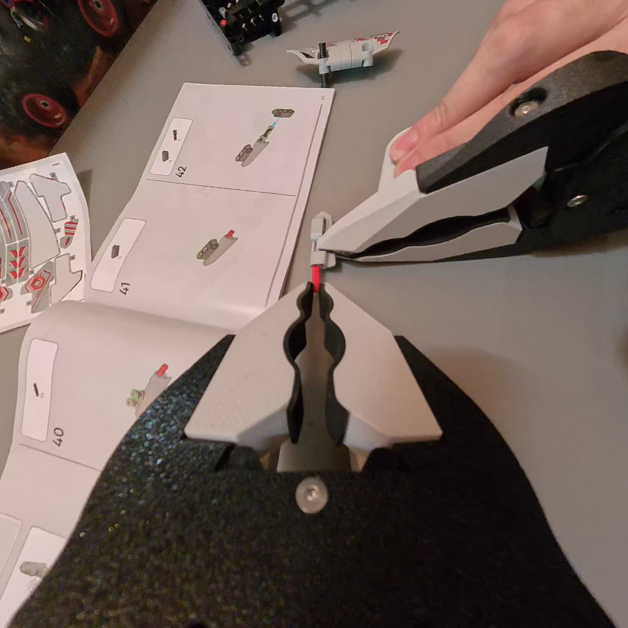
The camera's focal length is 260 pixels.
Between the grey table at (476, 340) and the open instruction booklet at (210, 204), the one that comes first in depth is the grey table.
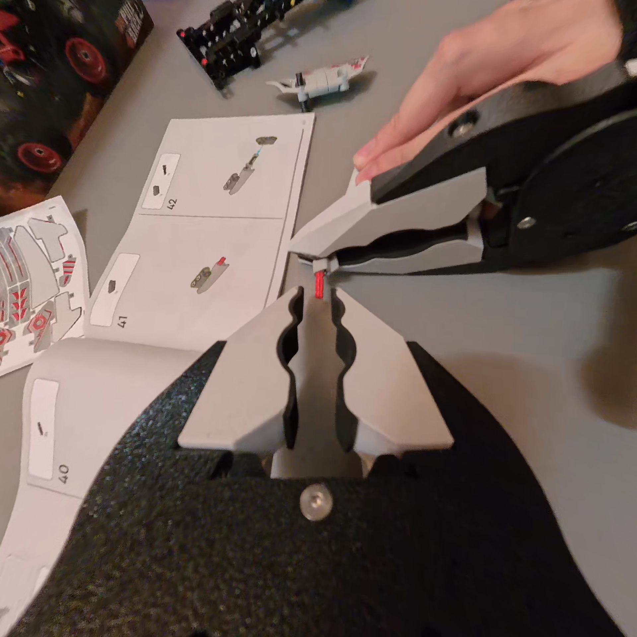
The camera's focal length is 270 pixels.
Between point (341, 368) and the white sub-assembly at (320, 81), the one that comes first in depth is point (341, 368).
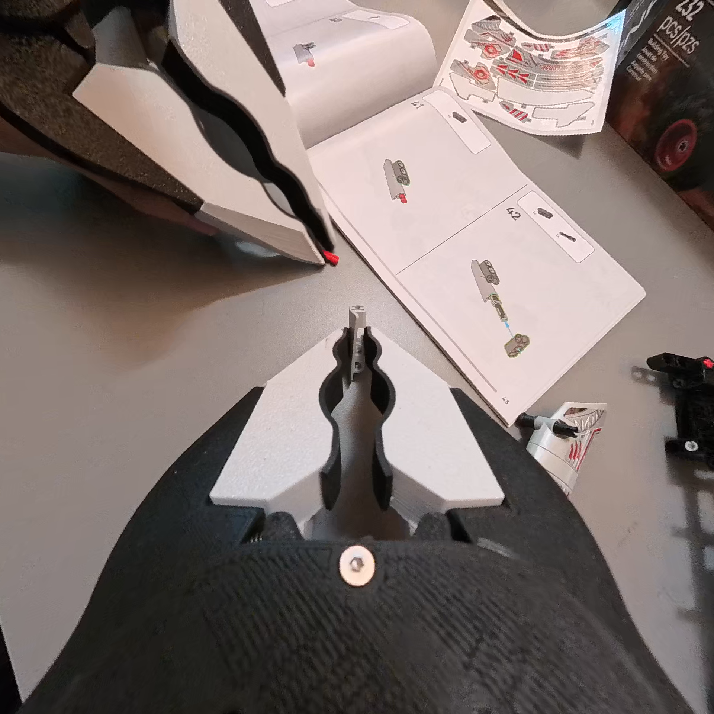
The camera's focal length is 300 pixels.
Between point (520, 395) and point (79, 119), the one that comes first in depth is point (79, 119).
